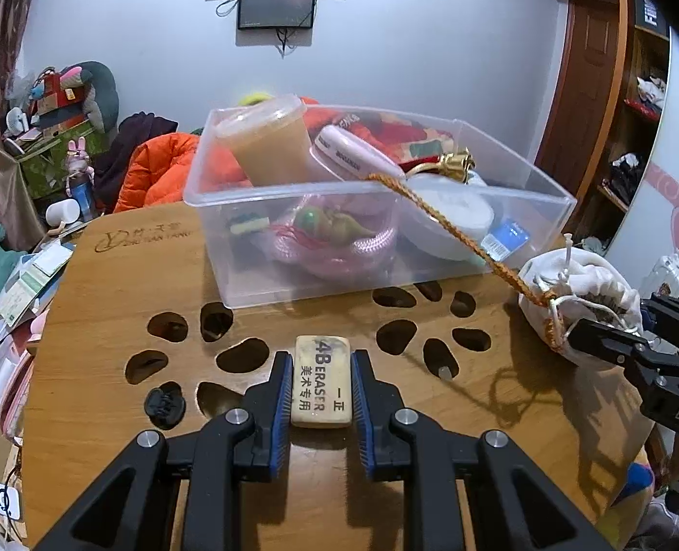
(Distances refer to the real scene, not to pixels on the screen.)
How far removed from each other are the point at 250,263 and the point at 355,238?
5.1cm

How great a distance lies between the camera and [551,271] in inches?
5.48

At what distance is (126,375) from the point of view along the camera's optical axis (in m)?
0.12

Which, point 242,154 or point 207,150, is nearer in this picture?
point 207,150

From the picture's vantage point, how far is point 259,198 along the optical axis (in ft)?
0.36

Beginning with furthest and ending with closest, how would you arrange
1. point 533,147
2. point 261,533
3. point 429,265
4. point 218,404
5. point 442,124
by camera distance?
point 533,147 > point 442,124 > point 429,265 > point 218,404 > point 261,533

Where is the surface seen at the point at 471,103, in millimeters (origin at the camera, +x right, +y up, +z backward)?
(932, 1196, -1668)

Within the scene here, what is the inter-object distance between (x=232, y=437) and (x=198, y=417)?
0.06m

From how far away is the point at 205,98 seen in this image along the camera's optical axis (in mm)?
1344

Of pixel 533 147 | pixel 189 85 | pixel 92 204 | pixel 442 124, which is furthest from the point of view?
pixel 533 147

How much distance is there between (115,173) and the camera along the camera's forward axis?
66.8 centimetres

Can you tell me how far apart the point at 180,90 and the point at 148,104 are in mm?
216

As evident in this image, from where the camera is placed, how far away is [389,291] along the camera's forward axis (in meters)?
0.18

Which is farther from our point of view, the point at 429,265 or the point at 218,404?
the point at 429,265

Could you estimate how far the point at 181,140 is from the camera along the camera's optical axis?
361 mm

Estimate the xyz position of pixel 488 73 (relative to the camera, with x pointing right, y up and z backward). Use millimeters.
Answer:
(1041, 1390, -1503)

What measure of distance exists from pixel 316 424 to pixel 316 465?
0.074 feet

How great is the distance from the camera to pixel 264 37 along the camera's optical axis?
119.3cm

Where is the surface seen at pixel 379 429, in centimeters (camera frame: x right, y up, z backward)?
(1.1, -4.2, -7.3)

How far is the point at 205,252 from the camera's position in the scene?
0.19 metres

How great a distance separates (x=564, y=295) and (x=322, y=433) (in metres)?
0.14

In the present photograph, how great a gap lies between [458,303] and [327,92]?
1.72m

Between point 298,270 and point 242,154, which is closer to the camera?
point 298,270
